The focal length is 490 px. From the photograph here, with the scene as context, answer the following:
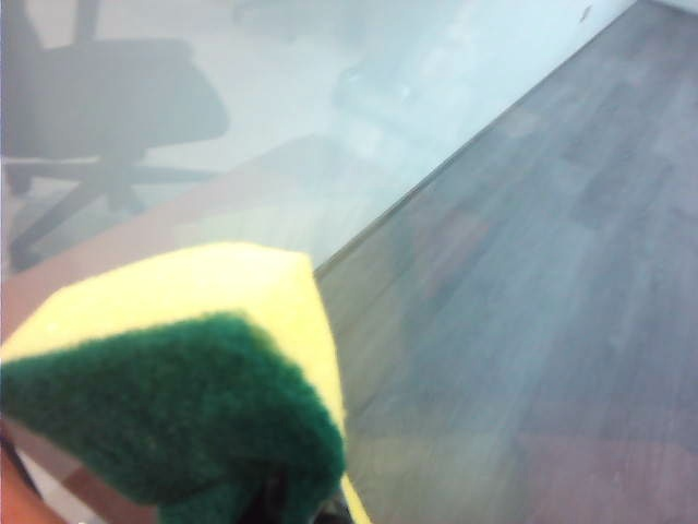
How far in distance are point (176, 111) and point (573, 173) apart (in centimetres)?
212.7

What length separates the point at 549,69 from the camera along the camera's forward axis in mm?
2918

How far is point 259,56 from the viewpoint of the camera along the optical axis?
683 millimetres

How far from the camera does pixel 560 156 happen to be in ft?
7.963

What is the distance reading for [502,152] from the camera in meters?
2.363

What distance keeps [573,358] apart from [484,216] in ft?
2.221

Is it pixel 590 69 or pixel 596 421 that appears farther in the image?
pixel 590 69

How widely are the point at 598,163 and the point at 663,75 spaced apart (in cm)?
184.6

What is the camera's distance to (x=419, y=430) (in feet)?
3.904

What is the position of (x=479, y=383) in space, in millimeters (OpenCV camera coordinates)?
(331, 329, 1326)

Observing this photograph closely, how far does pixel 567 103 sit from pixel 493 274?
1.785m

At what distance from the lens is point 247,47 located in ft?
2.146

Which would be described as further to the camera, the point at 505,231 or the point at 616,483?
the point at 505,231

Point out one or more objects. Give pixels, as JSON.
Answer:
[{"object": "sponge", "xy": [185, 370]}]

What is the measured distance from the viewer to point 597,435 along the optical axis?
1271 millimetres

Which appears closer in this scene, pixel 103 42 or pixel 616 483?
pixel 103 42

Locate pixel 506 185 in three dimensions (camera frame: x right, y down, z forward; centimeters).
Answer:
(65.3, -32.5, 214.4)

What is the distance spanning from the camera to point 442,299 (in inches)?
60.78
